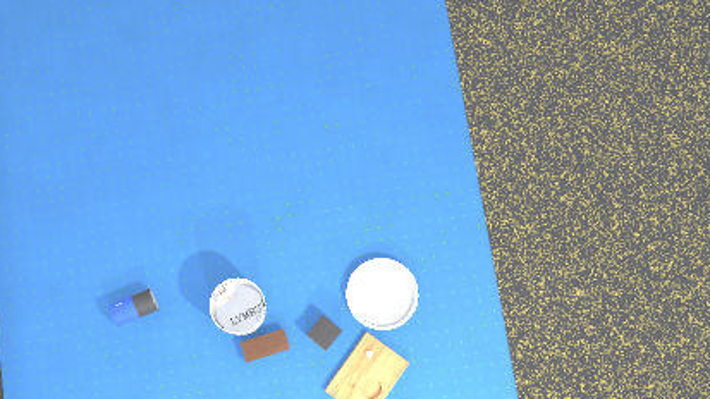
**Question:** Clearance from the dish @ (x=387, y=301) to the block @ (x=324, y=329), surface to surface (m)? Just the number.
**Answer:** 0.03

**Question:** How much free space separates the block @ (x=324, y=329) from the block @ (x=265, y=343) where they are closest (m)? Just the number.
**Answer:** 0.03

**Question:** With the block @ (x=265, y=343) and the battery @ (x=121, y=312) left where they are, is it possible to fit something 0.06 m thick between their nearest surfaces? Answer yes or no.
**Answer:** Yes

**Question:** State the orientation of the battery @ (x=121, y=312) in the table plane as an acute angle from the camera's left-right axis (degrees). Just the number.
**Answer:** 24

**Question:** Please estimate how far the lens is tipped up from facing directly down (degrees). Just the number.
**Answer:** 14

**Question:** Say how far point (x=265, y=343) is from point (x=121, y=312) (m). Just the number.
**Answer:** 0.20

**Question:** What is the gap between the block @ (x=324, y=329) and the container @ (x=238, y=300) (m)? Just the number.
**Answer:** 0.06

